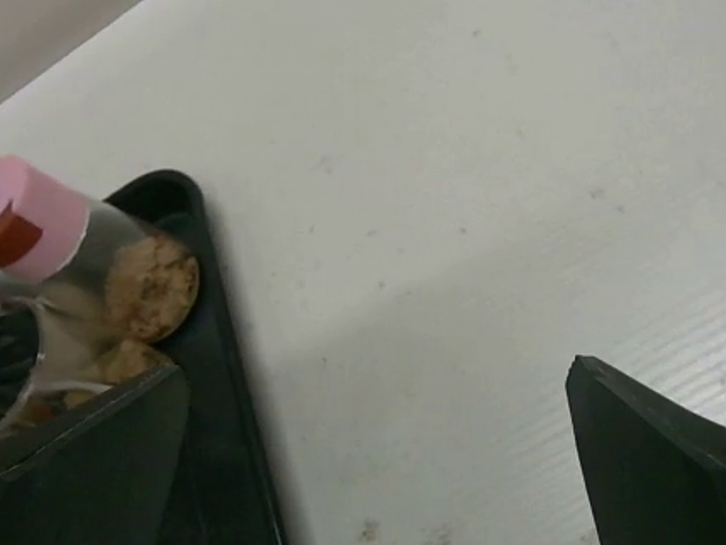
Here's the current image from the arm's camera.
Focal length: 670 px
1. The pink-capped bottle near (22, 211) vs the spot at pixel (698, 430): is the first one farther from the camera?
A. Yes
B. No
A
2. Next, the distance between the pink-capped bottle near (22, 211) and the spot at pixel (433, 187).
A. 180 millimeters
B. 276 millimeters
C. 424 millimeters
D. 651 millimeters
A
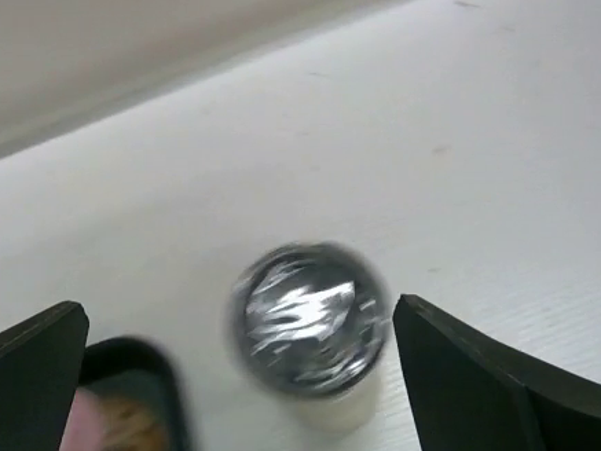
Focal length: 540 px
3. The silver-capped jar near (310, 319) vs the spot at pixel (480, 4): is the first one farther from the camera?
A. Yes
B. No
B
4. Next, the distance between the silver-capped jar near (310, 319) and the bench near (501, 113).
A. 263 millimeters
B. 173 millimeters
A
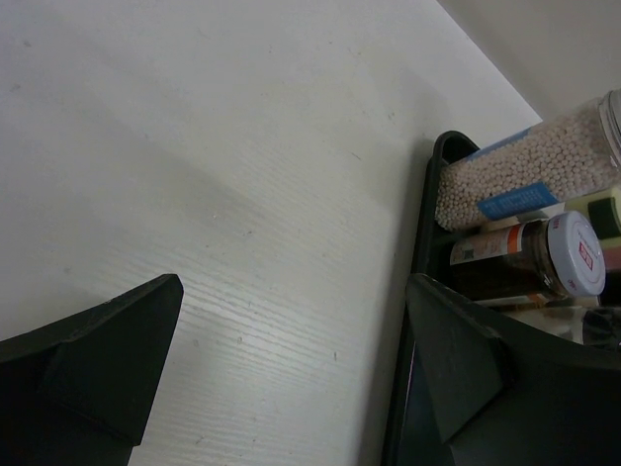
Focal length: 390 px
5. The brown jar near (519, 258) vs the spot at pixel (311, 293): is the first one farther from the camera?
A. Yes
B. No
A
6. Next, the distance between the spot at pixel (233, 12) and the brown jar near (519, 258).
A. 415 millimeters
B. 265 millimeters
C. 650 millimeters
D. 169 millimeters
B
